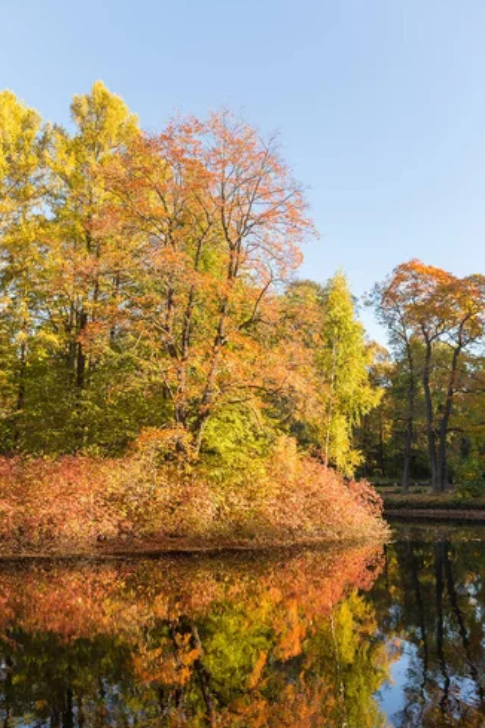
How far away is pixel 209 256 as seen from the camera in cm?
2269

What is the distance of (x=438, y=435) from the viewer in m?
45.1

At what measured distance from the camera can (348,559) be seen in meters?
17.4

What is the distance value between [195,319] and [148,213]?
161 inches

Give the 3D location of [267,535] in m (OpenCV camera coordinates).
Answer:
(0.79, 5.49, 19.87)

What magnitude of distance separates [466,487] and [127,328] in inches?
876

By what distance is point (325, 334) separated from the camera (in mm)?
28108

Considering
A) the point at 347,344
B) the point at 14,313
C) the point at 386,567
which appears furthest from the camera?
the point at 347,344

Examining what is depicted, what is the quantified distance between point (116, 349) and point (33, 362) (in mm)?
3714

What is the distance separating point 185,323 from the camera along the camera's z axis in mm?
20947

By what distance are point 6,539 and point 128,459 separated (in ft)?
13.1

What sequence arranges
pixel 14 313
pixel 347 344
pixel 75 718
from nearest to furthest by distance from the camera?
pixel 75 718 < pixel 14 313 < pixel 347 344

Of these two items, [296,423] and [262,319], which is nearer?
[262,319]

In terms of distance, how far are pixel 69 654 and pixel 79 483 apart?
949cm

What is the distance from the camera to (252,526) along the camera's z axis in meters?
19.7

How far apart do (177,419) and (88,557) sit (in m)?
5.14

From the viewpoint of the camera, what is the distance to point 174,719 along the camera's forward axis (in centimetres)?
599

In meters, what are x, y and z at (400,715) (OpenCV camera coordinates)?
(1.63, 3.61, 6.36)

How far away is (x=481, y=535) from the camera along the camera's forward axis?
24.8 meters

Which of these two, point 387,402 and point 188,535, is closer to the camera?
point 188,535

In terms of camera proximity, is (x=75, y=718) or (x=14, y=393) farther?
(x=14, y=393)

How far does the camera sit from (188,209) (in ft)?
67.7

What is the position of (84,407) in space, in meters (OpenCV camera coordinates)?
(-5.39, 1.47, 21.03)
